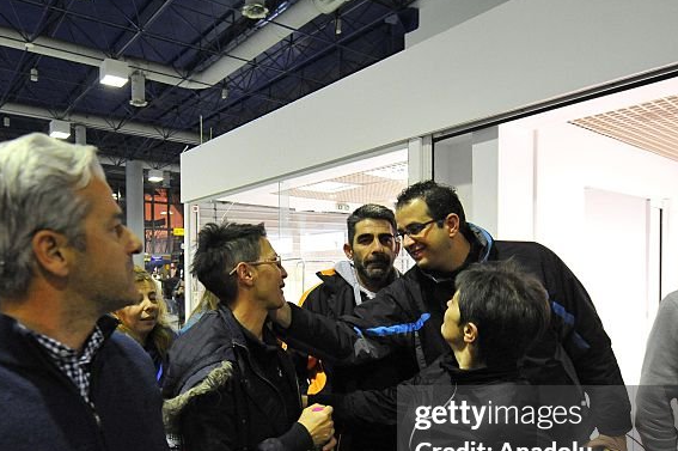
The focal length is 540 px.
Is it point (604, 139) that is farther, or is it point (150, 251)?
point (150, 251)

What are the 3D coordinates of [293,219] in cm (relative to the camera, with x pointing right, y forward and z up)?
(-56, 629, 4)

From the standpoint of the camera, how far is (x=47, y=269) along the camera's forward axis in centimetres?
83

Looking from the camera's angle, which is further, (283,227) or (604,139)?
(283,227)

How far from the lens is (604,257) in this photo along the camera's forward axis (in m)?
4.43

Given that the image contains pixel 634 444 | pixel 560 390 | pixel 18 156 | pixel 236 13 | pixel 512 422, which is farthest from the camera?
pixel 236 13

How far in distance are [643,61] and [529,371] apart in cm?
193

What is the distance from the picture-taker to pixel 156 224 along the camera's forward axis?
894 inches

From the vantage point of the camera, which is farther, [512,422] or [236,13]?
[236,13]

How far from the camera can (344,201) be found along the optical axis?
613 cm

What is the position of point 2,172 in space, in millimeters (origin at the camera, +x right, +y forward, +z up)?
(-545, 825, 84)

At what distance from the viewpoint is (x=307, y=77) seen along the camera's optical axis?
1416 cm

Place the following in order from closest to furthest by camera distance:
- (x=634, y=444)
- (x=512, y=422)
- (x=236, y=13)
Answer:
(x=512, y=422) < (x=634, y=444) < (x=236, y=13)

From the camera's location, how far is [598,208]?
448 centimetres

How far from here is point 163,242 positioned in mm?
22947

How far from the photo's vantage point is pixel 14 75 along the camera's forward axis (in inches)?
481

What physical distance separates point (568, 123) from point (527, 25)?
891 mm

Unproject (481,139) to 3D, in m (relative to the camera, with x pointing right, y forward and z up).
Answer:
(0.99, 4.11, 0.59)

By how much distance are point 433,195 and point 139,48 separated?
465 inches

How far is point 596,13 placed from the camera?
10.8 ft

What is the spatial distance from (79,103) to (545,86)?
14.5 meters

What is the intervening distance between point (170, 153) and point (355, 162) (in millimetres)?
17018

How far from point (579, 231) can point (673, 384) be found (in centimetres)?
232
